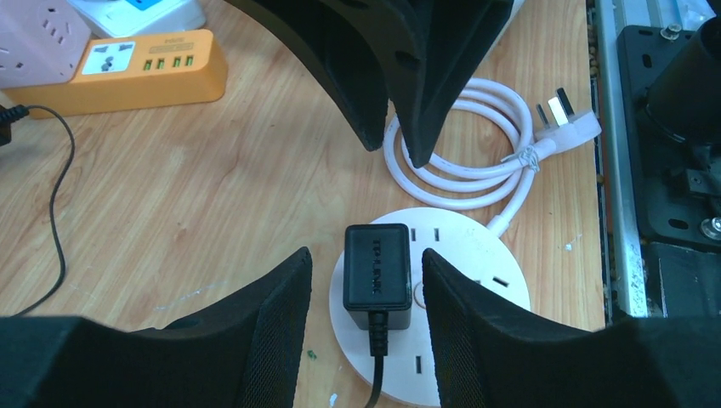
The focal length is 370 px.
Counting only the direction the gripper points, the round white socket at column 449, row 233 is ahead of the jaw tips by 3.6 cm.
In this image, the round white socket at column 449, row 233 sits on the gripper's right.
